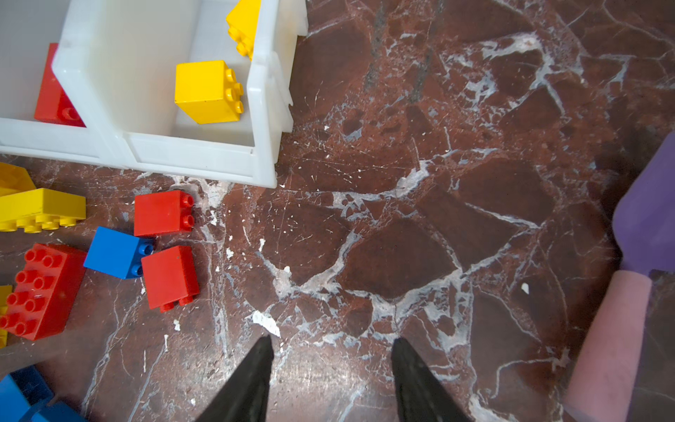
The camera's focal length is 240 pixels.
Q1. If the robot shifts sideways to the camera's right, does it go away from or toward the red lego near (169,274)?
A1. away from

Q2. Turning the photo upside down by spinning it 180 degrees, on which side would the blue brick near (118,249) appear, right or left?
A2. right

